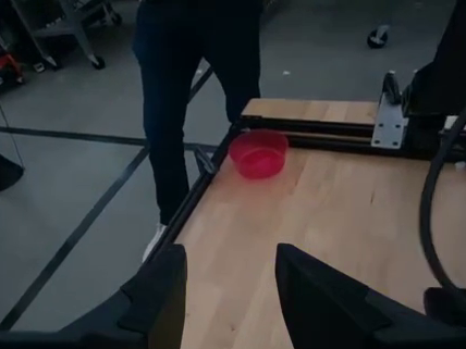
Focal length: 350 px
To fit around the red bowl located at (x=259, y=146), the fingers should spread 11.5 cm.
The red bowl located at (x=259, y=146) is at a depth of 75.9 cm.
